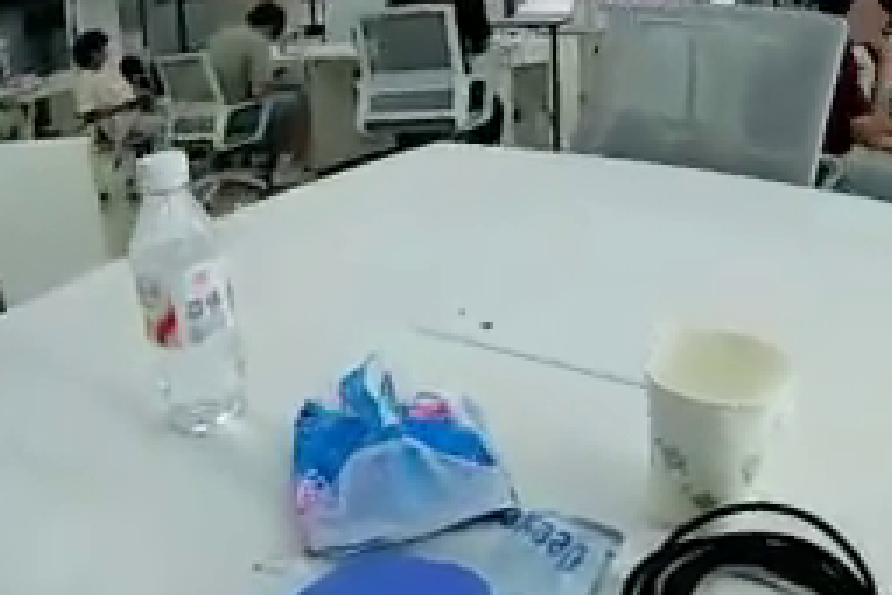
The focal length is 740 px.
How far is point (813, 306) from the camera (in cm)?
61.7
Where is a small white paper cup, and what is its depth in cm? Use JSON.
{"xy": [715, 411], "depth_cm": 32.8}
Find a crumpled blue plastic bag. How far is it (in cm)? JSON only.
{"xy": [393, 456], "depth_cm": 33.7}
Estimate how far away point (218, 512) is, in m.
0.394
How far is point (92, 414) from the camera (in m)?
0.491
